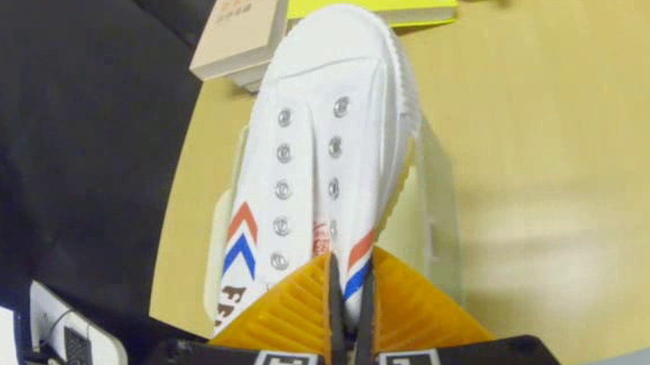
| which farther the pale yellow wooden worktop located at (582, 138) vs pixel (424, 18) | pixel (424, 18) |
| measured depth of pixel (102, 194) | 83.9 centimetres |
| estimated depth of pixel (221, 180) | 59.6 centimetres |
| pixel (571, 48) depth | 37.9 centimetres |
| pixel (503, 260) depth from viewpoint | 35.8 centimetres |
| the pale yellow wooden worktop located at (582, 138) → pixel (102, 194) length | 100.8 centimetres |
